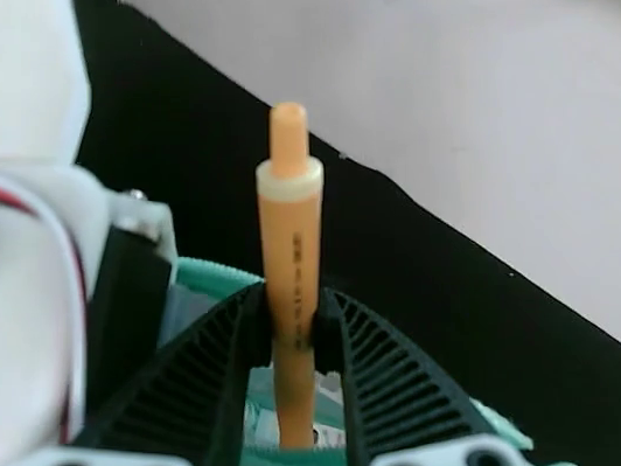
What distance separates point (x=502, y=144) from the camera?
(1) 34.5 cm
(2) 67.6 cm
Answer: (1)
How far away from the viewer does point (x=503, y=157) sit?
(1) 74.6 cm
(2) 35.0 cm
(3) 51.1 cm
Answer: (2)
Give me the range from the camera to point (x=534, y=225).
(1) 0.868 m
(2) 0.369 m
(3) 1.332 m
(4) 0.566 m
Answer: (2)
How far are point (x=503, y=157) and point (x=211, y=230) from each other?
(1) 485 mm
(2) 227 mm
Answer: (2)
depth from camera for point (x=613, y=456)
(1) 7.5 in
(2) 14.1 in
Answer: (2)
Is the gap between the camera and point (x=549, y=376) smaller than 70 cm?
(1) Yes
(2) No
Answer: (1)
